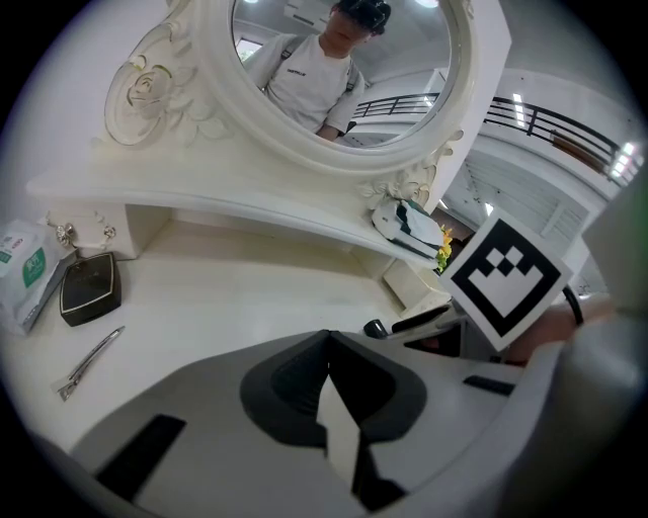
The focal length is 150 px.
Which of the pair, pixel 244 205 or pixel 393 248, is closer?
pixel 244 205

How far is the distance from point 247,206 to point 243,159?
116 millimetres

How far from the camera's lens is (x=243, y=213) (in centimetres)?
12.8

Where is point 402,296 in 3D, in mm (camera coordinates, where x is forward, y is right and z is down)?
(270, 145, 74)

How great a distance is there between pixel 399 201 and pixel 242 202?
25.6 cm

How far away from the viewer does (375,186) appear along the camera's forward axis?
287mm

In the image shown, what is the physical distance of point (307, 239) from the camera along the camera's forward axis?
0.308 meters

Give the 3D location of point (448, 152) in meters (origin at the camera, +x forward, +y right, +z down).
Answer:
(0.269, 0.297, -0.260)

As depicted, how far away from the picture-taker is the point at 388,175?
278 millimetres

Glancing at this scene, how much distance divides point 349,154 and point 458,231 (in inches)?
228.04

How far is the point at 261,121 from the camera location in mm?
151

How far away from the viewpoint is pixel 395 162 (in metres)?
0.248

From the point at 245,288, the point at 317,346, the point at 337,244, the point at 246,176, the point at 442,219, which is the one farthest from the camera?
the point at 442,219

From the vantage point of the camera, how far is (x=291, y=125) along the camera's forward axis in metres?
0.168

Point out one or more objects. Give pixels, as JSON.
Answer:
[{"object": "white-and-green packet", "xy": [25, 275]}, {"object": "silver hair clip", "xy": [89, 361]}, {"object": "black compact", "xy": [89, 286]}, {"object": "large oval mirror", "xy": [339, 71]}]

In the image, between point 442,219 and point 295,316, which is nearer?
point 295,316

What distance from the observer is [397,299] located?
0.294 meters

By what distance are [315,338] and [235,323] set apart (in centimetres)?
8.6
